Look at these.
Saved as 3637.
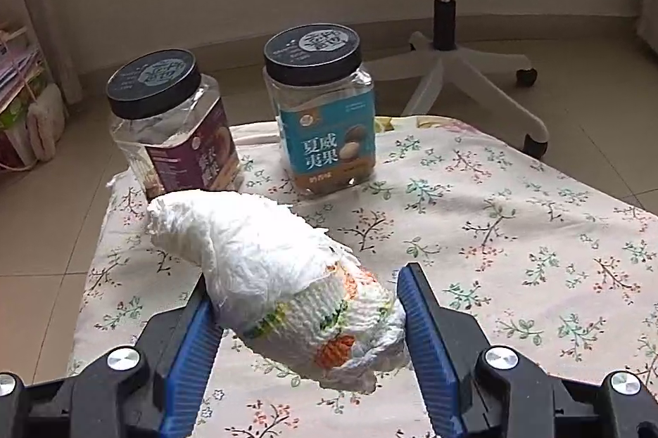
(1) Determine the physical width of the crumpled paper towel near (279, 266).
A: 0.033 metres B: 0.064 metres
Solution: A: 0.033 metres
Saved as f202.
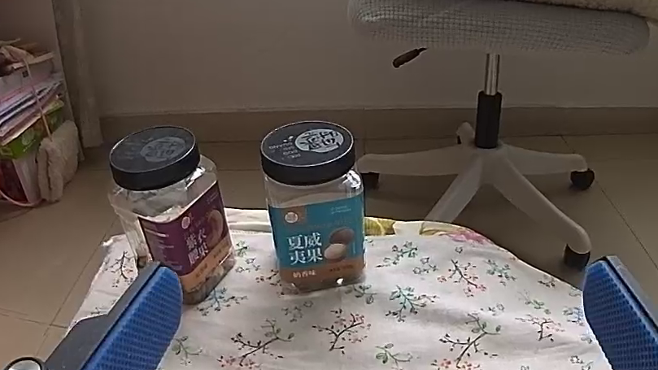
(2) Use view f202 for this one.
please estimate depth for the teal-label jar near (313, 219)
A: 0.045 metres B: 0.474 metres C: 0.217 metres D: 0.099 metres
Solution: B: 0.474 metres
